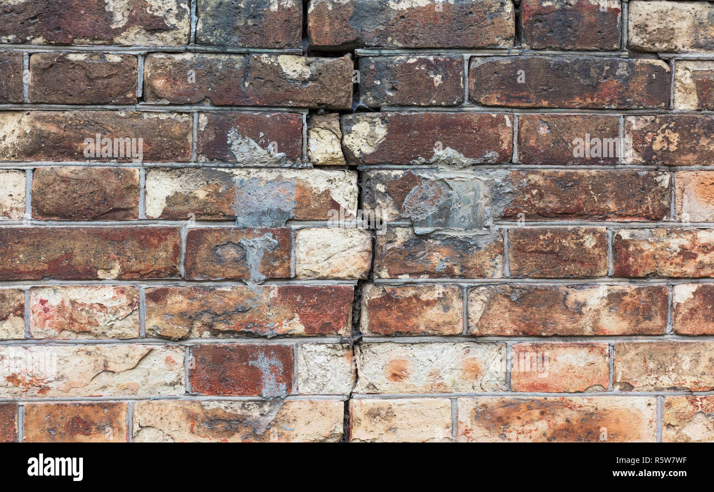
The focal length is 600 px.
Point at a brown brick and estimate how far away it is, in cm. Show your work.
Location: (238, 421)
Edges: (133, 421), (342, 421)
Span in the image = 342 - 133 = 209 px
True span ≈ 22.7 cm
Distance = focal length × true span / span in the image = 600 × 22.7 / 209 = 65.2 cm
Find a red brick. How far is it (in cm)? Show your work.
Location: (247, 311)
Edges: (146, 313), (350, 309)
Span in the image = √((350 - 146)² + (313 - 309)²) = 204 px
True span ≈ 22.1 cm
Distance = focal length × true span / span in the image = 600 × 22.1 / 204 = 65.0 cm
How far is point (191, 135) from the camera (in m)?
0.65
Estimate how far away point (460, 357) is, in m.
0.66
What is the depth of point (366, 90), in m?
0.65
